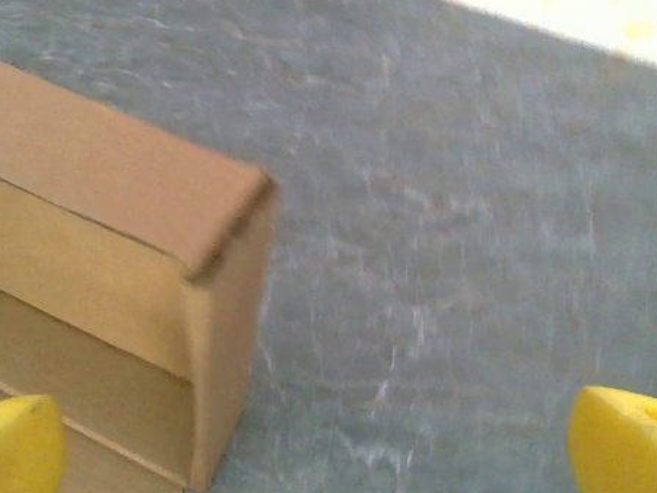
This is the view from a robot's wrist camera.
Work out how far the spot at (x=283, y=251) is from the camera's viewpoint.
30.6 centimetres
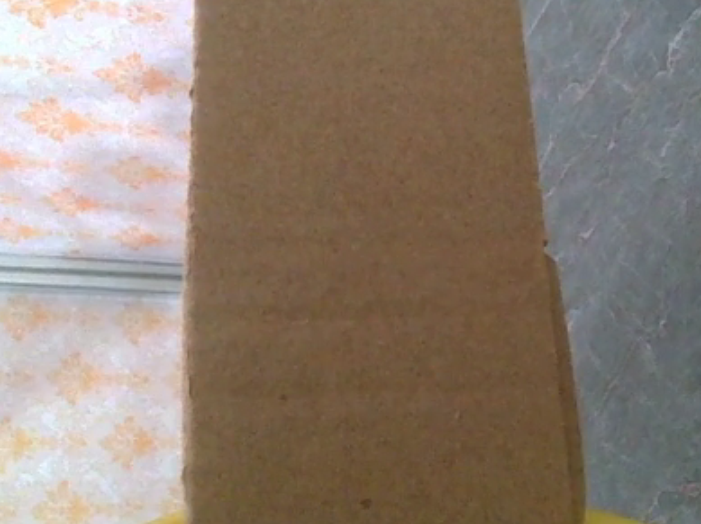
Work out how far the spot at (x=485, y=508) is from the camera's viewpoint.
7.2 centimetres
